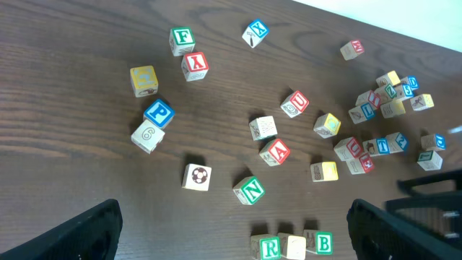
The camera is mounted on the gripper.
Question: If the photo were read like a map with north at the top, which of the yellow block @ column 143, row 76 or the white-faced cube @ column 148, row 134 would be further south?
Answer: the white-faced cube

Question: Which side of the photo, bottom or top, should a crop start from so that the pale block @ column 196, row 179 disappears before the yellow block @ column 143, row 76?
Answer: bottom

